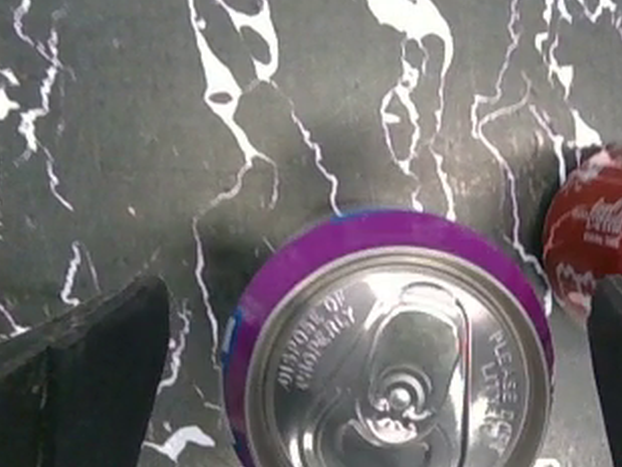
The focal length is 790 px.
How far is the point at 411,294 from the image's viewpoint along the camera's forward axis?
13.5 centimetres

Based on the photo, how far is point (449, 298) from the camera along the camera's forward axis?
0.442 ft

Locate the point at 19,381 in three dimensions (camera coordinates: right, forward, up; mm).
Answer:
(-33, 98, -17)

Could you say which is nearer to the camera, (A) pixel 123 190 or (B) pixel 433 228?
(B) pixel 433 228

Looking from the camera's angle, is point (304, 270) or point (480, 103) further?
point (480, 103)

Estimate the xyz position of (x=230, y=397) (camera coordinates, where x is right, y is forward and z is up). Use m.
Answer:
(-0.014, 0.144, -0.029)

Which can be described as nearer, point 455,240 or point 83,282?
point 455,240

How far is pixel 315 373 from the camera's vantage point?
5.37 inches

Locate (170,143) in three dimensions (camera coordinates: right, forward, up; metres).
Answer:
(-0.042, 0.250, 0.028)

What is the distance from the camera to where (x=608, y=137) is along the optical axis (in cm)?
24.6

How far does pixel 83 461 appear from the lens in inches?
4.56

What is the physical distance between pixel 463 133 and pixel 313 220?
0.055 m

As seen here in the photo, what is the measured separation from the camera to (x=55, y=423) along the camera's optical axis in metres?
0.107

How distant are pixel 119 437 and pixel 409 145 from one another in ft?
0.477

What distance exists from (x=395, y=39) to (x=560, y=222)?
0.253 feet

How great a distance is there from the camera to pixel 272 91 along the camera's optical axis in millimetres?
248

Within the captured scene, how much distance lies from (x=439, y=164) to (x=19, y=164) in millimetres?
128

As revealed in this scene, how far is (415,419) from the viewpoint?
0.136 meters

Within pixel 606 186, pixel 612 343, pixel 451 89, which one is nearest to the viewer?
pixel 612 343

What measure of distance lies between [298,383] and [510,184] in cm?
13.6

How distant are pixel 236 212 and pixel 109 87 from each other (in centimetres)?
5.4

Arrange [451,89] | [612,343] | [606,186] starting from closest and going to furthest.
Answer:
[612,343] → [606,186] → [451,89]

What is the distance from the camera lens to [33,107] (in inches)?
9.83
